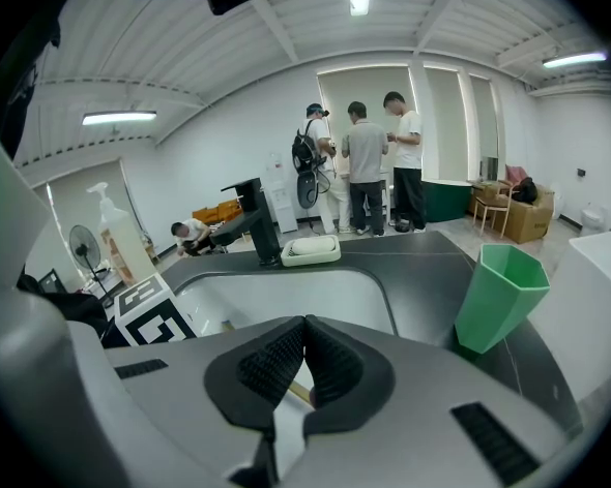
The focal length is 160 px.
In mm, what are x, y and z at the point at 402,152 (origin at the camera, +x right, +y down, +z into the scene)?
(1225, -1146, 1618)

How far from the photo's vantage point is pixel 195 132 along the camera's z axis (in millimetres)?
2778

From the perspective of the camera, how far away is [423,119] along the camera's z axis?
199.6 cm

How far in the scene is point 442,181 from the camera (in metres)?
2.068

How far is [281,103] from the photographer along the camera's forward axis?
2344 millimetres

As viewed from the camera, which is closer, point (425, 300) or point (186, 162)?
point (425, 300)

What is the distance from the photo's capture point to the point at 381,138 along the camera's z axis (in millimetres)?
1568

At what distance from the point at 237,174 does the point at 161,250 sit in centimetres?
318.7

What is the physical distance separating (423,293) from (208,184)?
434.6 centimetres

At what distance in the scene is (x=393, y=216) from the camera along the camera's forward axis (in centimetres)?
257.9

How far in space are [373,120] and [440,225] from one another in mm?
2186

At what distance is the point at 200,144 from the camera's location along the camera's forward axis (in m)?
2.900

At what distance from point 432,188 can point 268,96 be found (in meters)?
3.345

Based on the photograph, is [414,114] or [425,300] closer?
[425,300]

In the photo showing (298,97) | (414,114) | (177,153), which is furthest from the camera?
(177,153)

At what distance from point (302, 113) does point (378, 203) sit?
2190 millimetres

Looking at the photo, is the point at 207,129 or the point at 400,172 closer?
the point at 400,172

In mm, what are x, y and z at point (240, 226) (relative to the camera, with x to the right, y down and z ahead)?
(-116, -30, 267)

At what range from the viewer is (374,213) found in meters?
2.022

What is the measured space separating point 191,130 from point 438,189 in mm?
5253

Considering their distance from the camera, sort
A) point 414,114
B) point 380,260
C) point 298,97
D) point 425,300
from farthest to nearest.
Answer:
point 298,97
point 414,114
point 380,260
point 425,300

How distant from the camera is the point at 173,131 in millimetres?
2795

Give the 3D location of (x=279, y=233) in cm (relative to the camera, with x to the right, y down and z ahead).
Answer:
(-53.4, -21.8, 313.2)
